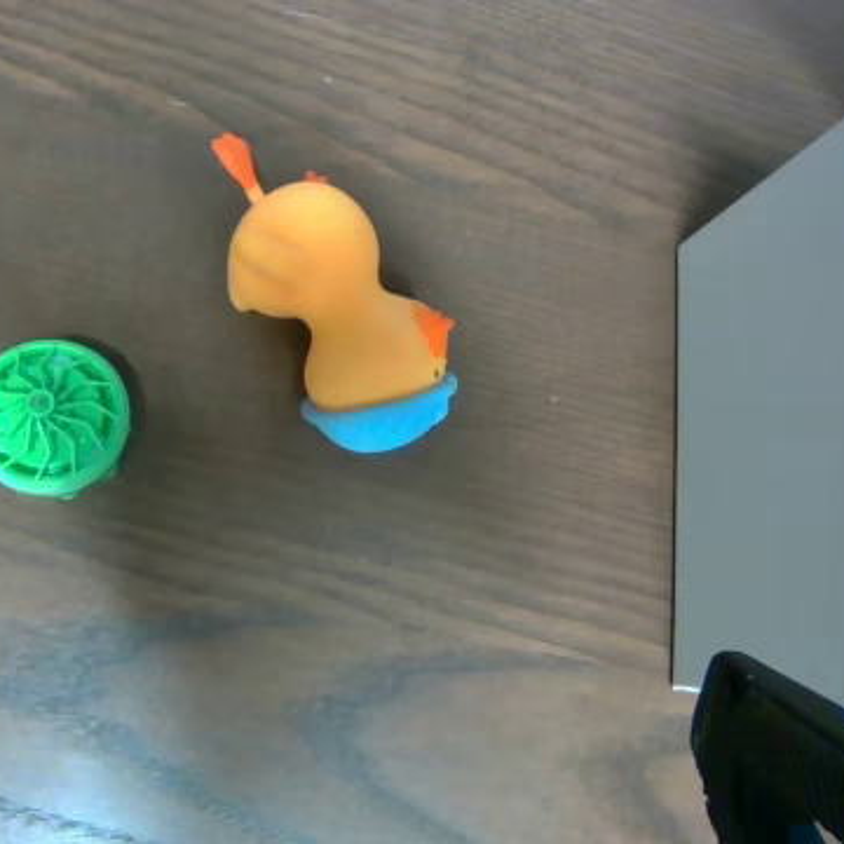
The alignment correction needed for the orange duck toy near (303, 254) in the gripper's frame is 5 millimetres to the left and 12 millimetres up.
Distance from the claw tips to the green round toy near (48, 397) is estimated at 177 millimetres.
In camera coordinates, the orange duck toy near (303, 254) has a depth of 250 millimetres.
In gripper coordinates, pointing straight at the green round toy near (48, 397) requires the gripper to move down.
